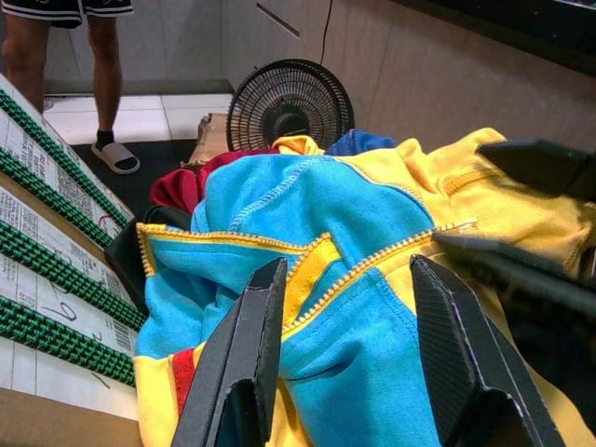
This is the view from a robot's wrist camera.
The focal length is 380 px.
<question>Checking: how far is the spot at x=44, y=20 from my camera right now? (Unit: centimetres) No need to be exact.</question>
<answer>104 cm</answer>
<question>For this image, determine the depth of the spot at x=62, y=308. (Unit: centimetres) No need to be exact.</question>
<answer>16 cm</answer>
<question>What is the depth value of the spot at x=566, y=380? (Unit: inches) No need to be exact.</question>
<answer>7 in</answer>
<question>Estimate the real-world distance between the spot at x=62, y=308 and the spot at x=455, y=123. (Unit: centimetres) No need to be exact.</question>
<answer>66 cm</answer>
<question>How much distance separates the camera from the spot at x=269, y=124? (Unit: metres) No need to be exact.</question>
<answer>0.90 m</answer>
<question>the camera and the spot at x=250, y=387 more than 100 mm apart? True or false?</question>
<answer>false</answer>
